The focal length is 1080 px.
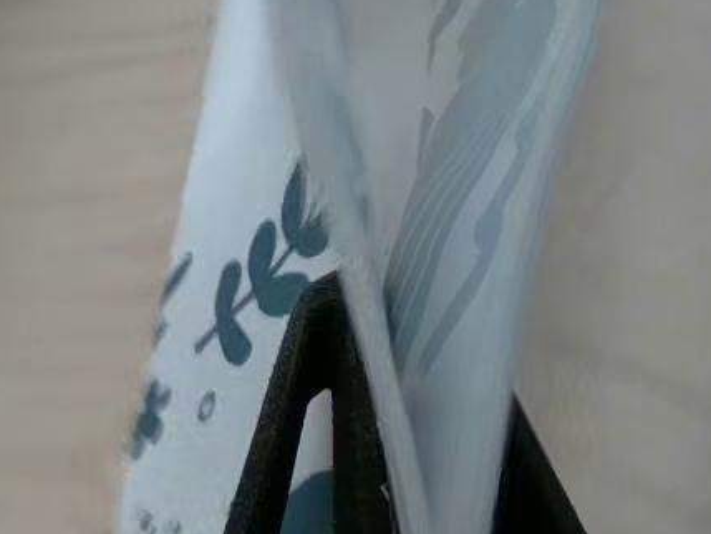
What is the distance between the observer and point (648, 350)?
20.9 centimetres

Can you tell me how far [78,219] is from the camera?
10.42 inches

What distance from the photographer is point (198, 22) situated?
0.277 metres

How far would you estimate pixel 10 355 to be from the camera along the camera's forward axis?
0.256 metres

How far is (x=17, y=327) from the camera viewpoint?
25.8cm

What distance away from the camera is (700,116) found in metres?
0.225

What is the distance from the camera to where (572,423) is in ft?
0.678

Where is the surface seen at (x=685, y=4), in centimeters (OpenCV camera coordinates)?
(6.9, -5.5, 23.4)

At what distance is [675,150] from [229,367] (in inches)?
4.31

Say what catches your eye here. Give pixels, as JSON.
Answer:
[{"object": "bag", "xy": [466, 106]}]

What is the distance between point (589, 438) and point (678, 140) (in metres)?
0.064

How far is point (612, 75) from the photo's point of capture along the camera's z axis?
0.232 meters

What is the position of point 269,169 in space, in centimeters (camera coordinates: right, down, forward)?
(-1.3, -1.5, 16.6)
